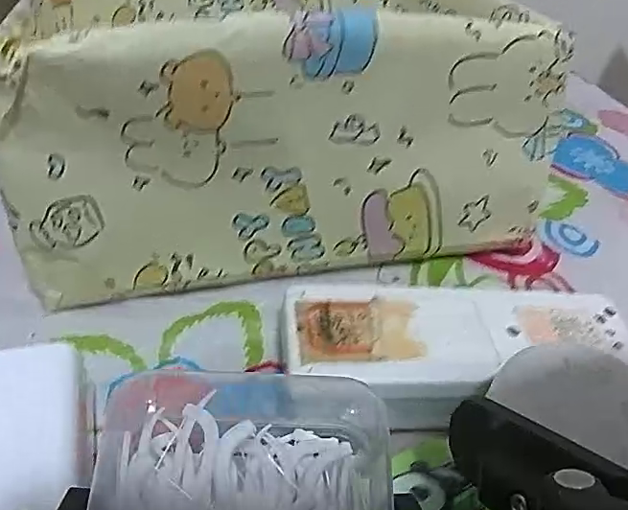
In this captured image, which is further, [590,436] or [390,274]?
[390,274]

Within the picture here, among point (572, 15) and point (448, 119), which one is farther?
point (572, 15)

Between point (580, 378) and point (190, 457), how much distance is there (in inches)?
3.75

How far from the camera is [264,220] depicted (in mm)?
198

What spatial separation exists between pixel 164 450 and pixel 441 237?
147 mm

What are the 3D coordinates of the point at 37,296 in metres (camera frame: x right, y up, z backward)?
(-0.100, -0.013, -0.197)

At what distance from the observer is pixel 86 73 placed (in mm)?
147

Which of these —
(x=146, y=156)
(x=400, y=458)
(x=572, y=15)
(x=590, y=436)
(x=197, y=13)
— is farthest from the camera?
(x=572, y=15)

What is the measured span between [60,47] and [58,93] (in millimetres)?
14

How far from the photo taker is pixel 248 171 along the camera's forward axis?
18.4 cm

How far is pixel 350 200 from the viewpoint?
201 millimetres

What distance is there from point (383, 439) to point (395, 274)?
4.59 inches

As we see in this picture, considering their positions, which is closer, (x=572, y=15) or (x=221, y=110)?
(x=221, y=110)

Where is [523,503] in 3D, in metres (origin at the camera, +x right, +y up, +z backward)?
(0.037, -0.041, -0.090)

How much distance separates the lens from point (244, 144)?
0.580 ft

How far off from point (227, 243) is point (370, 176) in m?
0.053

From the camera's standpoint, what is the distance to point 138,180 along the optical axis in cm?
17.7

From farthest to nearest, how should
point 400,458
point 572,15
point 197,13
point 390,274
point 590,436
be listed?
point 572,15 > point 197,13 > point 390,274 > point 400,458 > point 590,436

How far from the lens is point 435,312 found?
7.07 inches

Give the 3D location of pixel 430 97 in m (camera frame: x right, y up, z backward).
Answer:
(0.038, 0.052, -0.185)

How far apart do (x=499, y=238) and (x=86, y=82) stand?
0.165m

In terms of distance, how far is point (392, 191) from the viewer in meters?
0.203

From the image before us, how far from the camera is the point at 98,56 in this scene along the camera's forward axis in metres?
0.145
